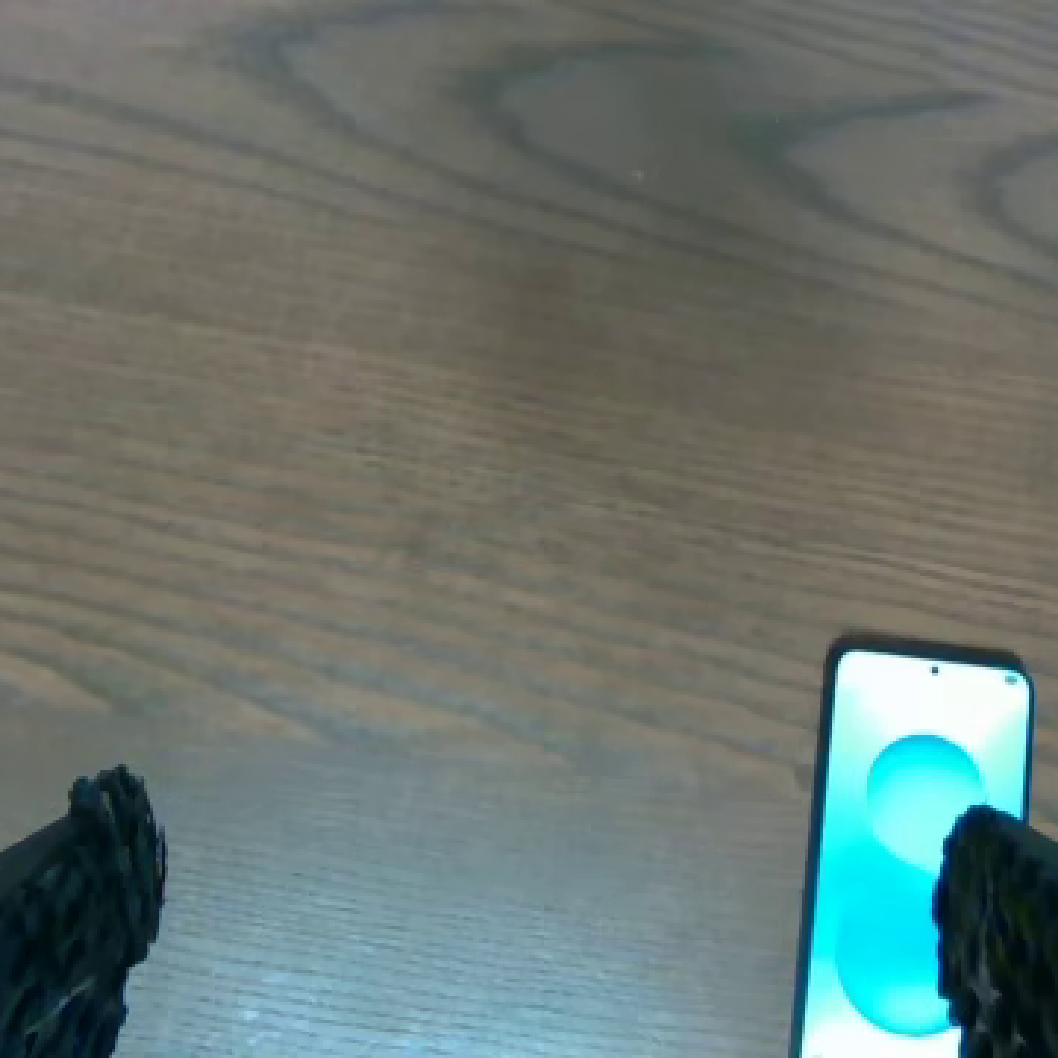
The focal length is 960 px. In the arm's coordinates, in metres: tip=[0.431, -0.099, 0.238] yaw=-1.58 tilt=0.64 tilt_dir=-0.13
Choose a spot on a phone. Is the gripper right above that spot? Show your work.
Phone: at (927, 721)
Spot straight below the gripper: (478, 745)
Gap right in the image ~ 0.161 m
Gap up in the image ~ 0.009 m
Image right, in the arm's axes = (cos(yaw), sin(yaw)) = (cos(-1.58), sin(-1.58)) = (-0.009, -1.000)
Image up, in the arm's axes = (-sin(yaw), cos(yaw)) = (1.000, -0.009)
Move = gap right * image right + gap up * image up = 0.161 * (-0.009, -1.000) + 0.009 * (1.000, -0.009) = (0.008, -0.161) m
Target = tip + move = (0.431, -0.099) + (0.008, -0.161) = (0.439, -0.260) m
Distance to move = sqrt(0.008**2 + (-0.161)**2) = 0.161 m
Lined up (within 0.02 m)? 0.161 >= 0.02, so no
